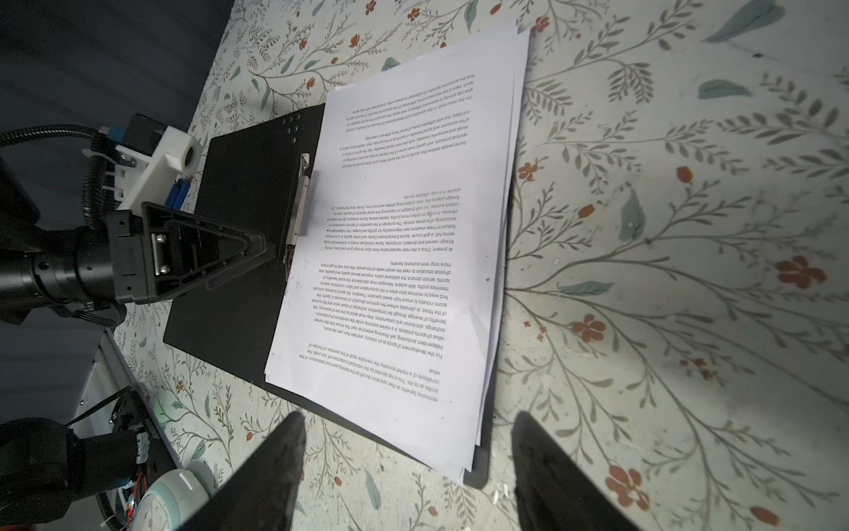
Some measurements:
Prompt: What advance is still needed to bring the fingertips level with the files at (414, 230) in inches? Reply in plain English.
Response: The gripper's remaining advance to be level with the files at (414, 230) is 7 inches.

